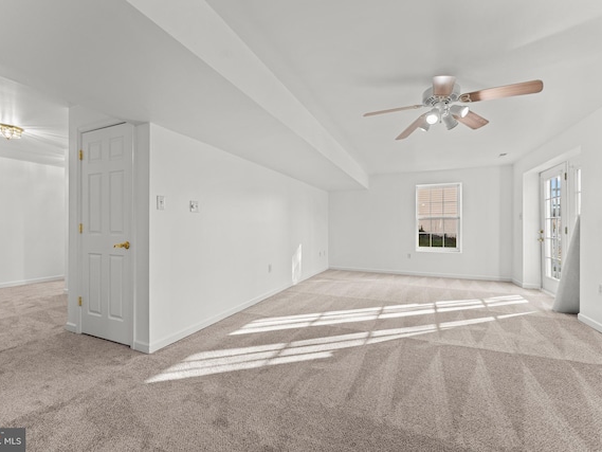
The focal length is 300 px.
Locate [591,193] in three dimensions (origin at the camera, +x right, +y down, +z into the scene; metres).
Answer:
(3.47, -0.39, 3.67)

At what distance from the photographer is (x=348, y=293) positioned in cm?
536

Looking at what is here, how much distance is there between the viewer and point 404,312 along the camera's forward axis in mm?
4197

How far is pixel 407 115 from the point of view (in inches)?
144

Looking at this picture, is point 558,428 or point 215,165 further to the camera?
point 215,165

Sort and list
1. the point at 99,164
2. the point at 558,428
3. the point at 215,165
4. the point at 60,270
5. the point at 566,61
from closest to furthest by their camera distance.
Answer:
the point at 558,428 → the point at 566,61 → the point at 99,164 → the point at 215,165 → the point at 60,270

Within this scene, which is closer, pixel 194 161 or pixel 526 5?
pixel 526 5

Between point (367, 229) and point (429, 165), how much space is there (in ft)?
7.17

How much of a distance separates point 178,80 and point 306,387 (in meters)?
2.39

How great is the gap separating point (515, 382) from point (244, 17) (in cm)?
325

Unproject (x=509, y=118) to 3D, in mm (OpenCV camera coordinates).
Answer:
(2592, -1344, 3794)

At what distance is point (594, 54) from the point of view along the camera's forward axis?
2408 mm

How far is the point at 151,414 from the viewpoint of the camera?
1854 millimetres

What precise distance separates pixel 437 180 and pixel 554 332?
14.7 feet

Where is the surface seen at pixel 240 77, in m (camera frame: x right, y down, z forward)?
(-0.44, -1.08, 2.16)

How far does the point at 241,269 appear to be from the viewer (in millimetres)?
4312

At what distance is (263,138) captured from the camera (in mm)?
3376

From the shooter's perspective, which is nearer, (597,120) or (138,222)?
(138,222)

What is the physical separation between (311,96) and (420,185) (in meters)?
5.14

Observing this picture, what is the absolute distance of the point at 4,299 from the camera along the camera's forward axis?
4.72 metres

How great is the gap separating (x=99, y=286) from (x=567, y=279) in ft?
19.5

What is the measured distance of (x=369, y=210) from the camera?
7900mm

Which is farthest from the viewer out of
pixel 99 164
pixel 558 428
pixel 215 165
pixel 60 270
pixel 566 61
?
pixel 60 270
